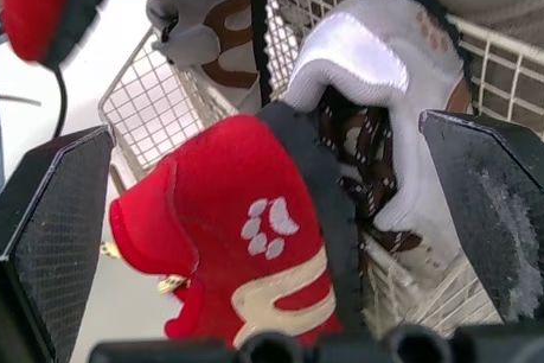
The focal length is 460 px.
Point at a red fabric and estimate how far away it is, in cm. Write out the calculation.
Pixel: (179, 223)
Edges: (166, 273), (299, 175)
Span in the image = √((299 - 166)² + (273 - 175)²) = 165 px
Real span ≈ 4.8 cm
Depth = focal length · real span / span in the image = 460 · 4.8 / 165 = 13.4 cm
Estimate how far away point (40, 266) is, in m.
0.066
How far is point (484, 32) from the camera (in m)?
0.156
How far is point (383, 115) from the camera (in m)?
0.152
